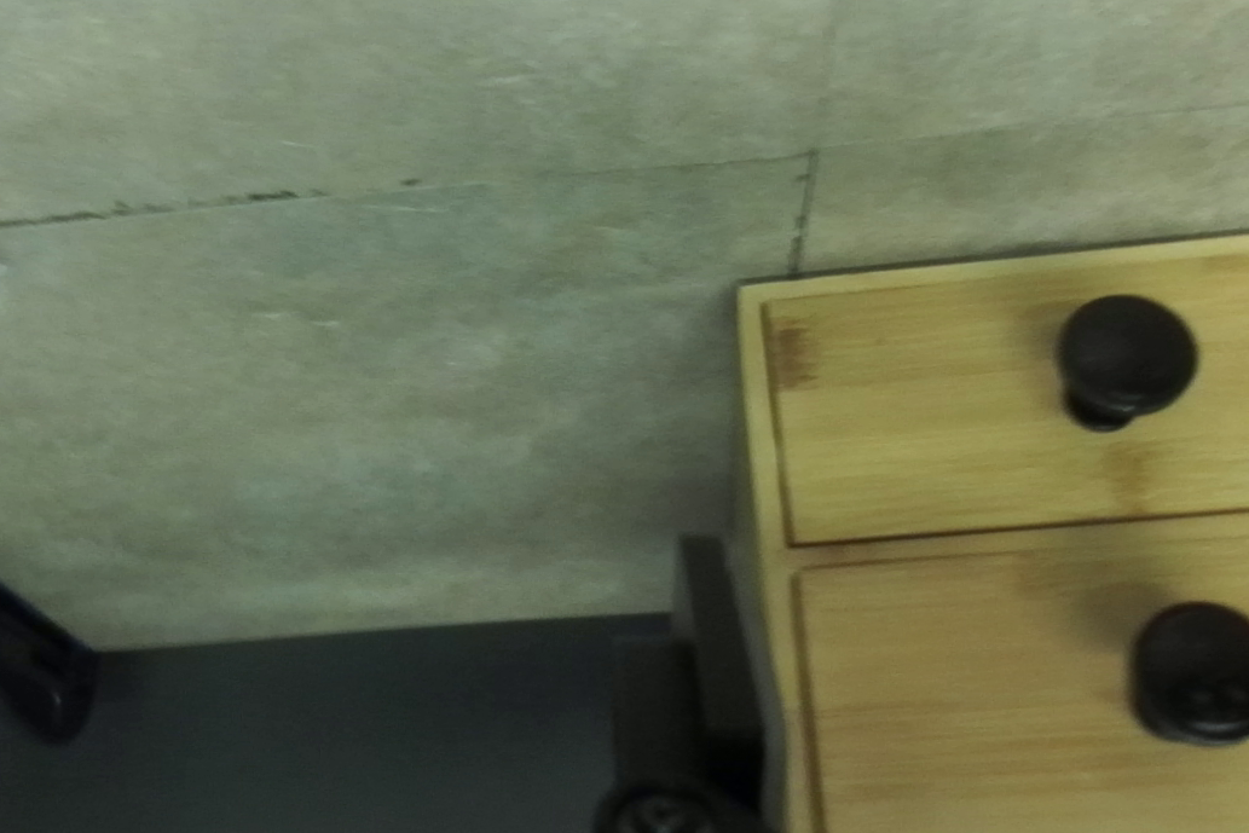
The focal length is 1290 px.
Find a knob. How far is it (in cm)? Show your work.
Pixel: (1206, 670)
Edge pixels: (1208, 603), (1208, 745)
Size in pixels = 745 − 603 = 142 px
Physical size ≈ 2.9 cm
Depth = focal length × physical size / size in pixels = 1290 × 2.9 / 142 = 26.3 cm
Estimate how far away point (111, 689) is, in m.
0.617
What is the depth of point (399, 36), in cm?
26.3
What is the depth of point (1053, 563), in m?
0.294
